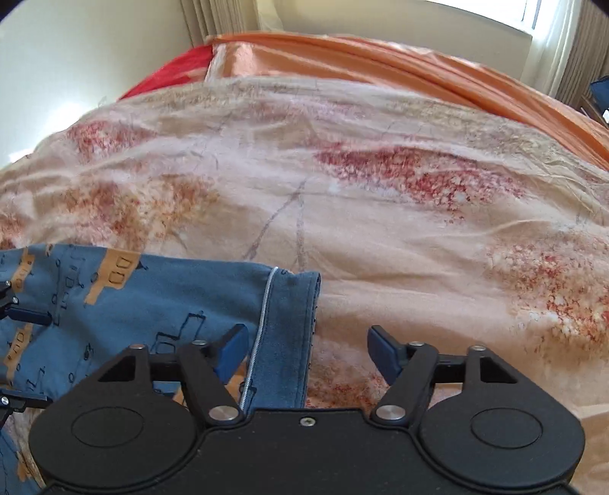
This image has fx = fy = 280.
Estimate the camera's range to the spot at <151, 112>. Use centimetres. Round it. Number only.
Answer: 44
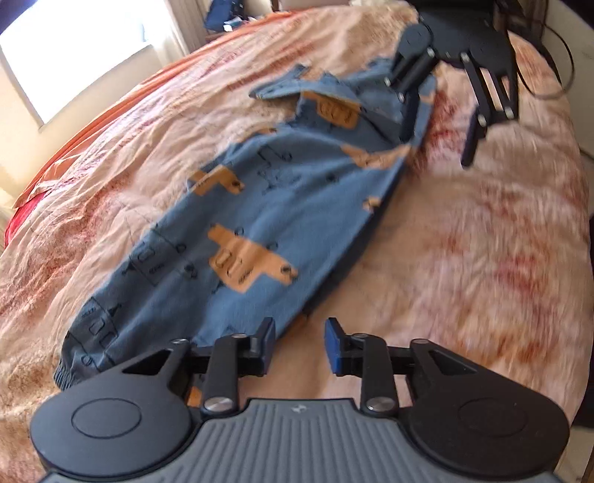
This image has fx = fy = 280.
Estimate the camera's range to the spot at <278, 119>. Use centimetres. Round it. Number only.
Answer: 35
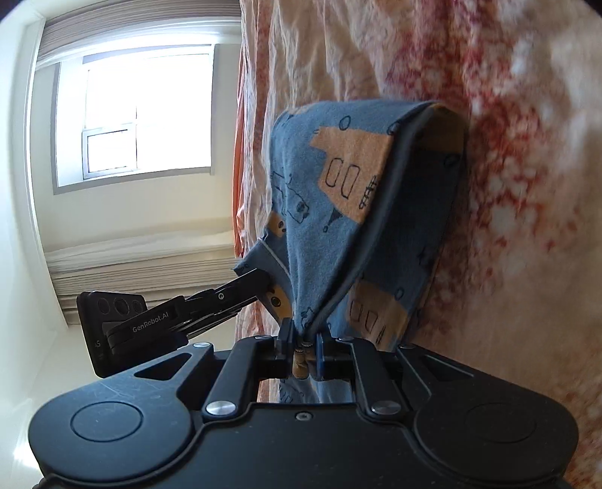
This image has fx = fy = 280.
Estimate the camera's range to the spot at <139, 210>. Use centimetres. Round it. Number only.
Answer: 226
